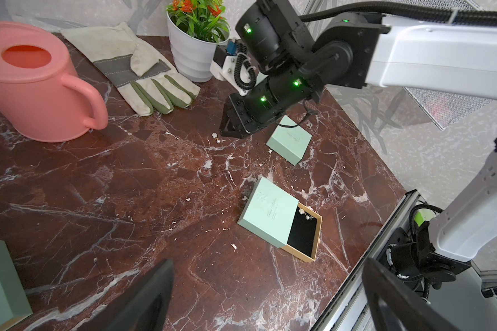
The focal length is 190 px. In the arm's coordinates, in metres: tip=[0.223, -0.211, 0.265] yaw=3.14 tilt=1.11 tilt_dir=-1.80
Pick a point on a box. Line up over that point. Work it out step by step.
Box: at (271, 216)
Spot straight below the gripper: (198, 288)
Offset right in the picture ≈ 0.107 m
Offset up in the picture ≈ 0.107 m
Picture right, in the arm's axes = (cos(yaw), sin(yaw)) = (cos(3.14), sin(3.14)) = (-1.000, 0.002)
Picture up, in the arm's axes = (-sin(yaw), cos(yaw)) = (-0.002, -1.000)
Move = offset right * picture right + offset up * picture up = 0.107 * (-1.000, 0.002) + 0.107 * (-0.002, -1.000) = (-0.107, -0.107) m
Target = tip + move = (0.223, -0.211) + (-0.107, -0.107) = (0.116, -0.318) m
Distance to move = sqrt((-0.107)^2 + (-0.107)^2) = 0.151 m
Lined up to begin with (within 0.02 m)? 0.151 >= 0.02, so no
